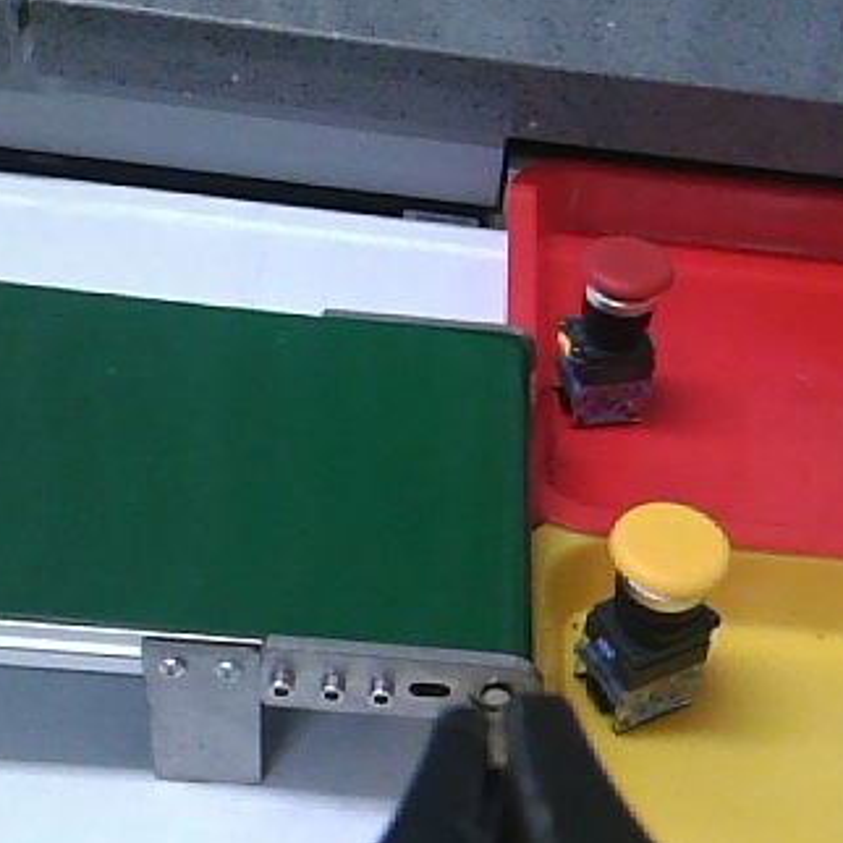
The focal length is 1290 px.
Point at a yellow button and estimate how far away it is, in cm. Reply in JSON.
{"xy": [668, 548], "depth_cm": 39.8}
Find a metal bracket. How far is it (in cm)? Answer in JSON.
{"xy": [208, 684], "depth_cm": 37.2}
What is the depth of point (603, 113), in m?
0.595
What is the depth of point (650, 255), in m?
0.510
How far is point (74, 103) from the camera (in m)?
0.616
